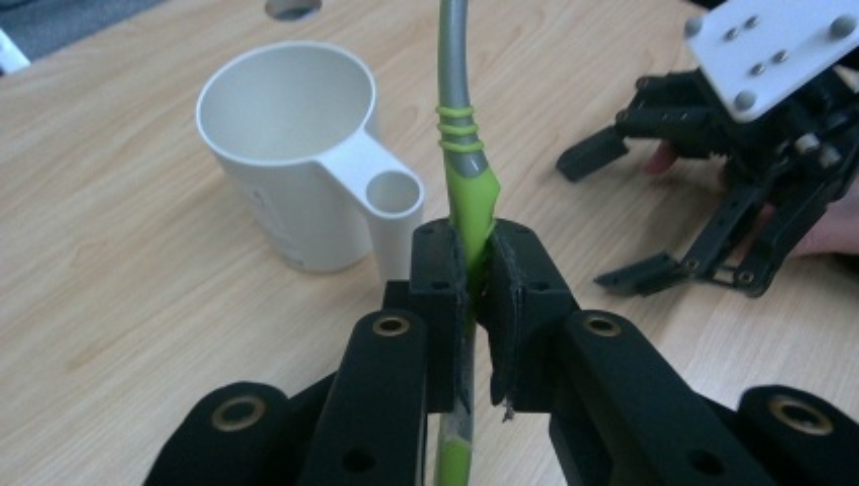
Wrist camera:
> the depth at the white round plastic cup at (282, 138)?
Its depth is about 23.6 centimetres.
